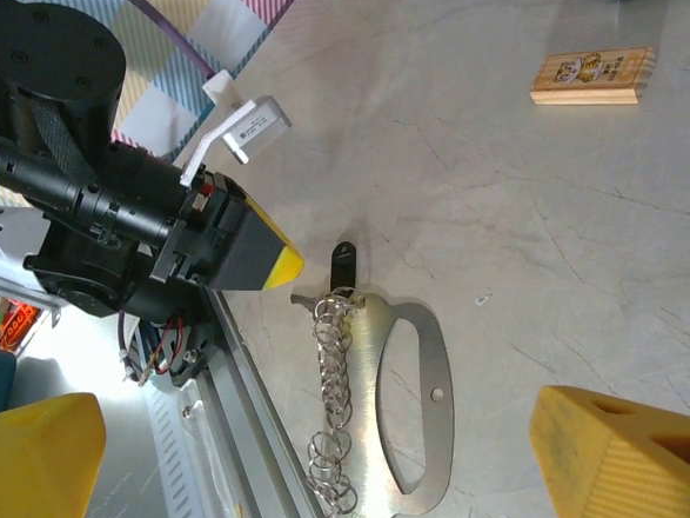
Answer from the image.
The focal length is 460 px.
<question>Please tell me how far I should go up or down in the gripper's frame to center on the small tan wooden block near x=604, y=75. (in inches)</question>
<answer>up by 1.6 in</answer>
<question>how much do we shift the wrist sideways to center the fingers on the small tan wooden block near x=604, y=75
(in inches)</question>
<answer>right by 6.7 in</answer>
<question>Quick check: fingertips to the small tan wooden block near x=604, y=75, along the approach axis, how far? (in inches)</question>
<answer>8.5 in</answer>
